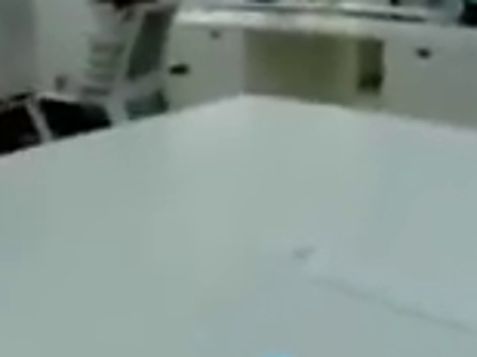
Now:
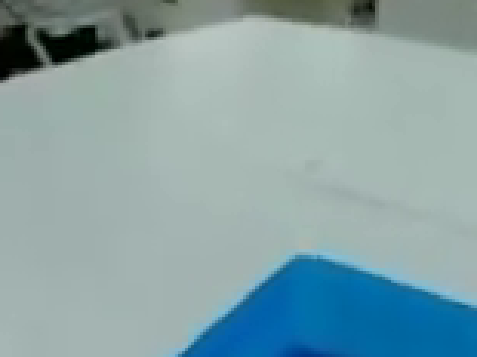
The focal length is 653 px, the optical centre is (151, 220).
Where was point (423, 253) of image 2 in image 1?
[411, 351]
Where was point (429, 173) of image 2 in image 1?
[423, 263]
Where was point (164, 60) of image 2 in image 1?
[162, 141]
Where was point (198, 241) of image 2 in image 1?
[179, 336]
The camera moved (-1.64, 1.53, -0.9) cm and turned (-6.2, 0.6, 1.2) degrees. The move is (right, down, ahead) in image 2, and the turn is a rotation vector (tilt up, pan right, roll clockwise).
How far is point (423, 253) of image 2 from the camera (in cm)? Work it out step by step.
In image 1: (411, 351)
Lens distortion: too large to triangulate
Depth ≈ 39.9 cm
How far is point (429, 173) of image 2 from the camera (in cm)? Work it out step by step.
In image 1: (423, 263)
Lens distortion: too large to triangulate
Depth ≈ 51.0 cm
